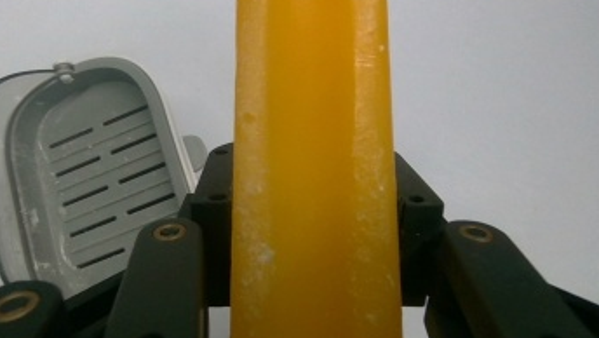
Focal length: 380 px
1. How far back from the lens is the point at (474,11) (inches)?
12.0 inches
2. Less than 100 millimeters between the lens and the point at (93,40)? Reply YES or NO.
NO
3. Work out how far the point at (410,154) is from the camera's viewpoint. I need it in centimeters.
25.8 centimeters
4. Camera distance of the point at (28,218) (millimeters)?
175 millimeters
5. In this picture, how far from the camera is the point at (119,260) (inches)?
6.9 inches
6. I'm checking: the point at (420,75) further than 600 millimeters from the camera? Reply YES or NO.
NO
